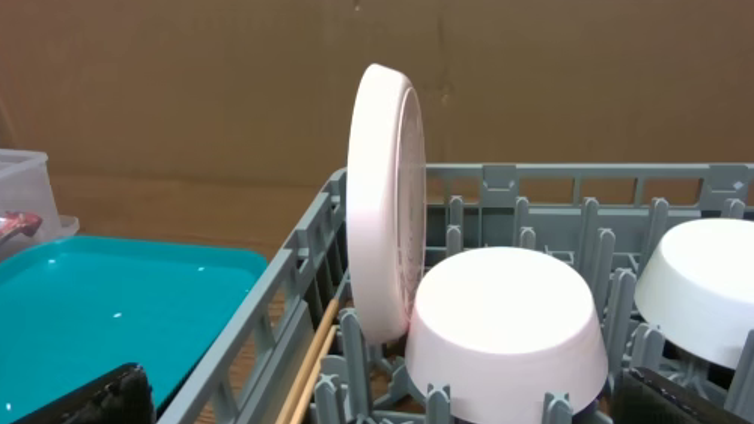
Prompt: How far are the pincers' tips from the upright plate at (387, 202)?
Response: about 161 mm

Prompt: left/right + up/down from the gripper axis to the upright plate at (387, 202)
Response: right by 2 mm and down by 28 mm

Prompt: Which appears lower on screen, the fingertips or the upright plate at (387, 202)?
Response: the fingertips

